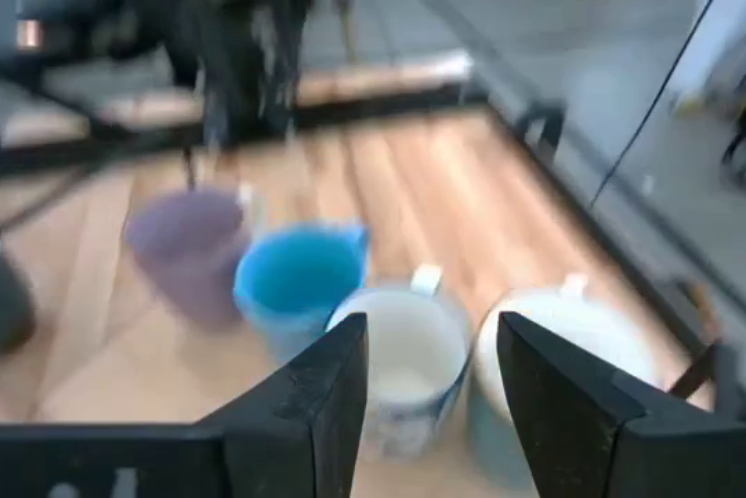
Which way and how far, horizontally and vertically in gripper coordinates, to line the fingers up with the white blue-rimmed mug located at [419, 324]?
To line the gripper up with the white blue-rimmed mug located at [419, 324] in its own frame, it should move 0.4 centimeters right and 8.2 centimeters down.
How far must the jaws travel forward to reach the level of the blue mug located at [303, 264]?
The blue mug located at [303, 264] is 23.1 centimeters ahead.
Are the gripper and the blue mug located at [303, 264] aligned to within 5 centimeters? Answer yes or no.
No.
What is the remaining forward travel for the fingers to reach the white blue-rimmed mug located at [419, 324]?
14.6 centimeters more.
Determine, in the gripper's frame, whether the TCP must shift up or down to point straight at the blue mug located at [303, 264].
In the end effector's frame, the vertical direction toward the blue mug located at [303, 264] is down.
